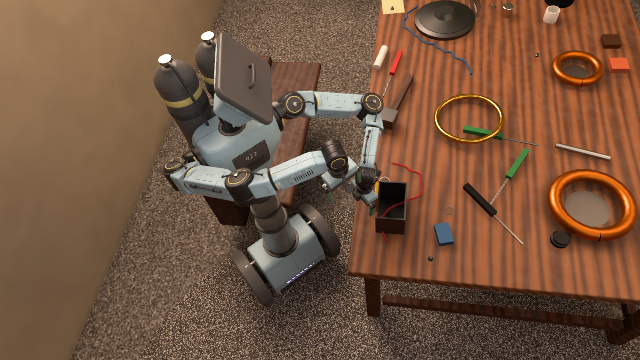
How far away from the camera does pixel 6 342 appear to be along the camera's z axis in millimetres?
2105

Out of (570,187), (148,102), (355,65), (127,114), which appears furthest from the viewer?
(355,65)

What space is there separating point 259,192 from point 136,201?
2059mm

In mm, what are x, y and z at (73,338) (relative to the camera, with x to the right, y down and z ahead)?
(-1417, 911, 2549)

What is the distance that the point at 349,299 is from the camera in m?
2.537

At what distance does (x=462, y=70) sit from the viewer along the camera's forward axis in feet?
7.712

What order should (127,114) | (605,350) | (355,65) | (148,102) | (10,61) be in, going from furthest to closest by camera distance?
(355,65) > (148,102) > (127,114) > (605,350) > (10,61)

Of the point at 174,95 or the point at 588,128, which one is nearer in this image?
the point at 174,95

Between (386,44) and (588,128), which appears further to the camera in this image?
(386,44)

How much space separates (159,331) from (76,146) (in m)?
1.151

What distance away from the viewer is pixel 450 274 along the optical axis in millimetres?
1752

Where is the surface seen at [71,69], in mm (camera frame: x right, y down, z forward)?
(-1350, -600, 2408)

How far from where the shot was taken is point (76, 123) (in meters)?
2.469

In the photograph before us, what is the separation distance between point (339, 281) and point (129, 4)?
221.1 centimetres

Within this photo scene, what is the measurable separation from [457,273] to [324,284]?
1.026 meters

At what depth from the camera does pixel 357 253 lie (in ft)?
6.059

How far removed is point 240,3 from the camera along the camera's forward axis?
4.240 metres

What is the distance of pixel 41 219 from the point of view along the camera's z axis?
2268 mm

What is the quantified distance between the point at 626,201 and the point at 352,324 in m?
1.440

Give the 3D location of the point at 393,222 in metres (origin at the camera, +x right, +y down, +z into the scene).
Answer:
(0.297, 0.172, 1.792)

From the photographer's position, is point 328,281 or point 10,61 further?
point 328,281

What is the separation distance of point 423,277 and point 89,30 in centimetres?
225.7

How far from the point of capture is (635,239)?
174.3cm
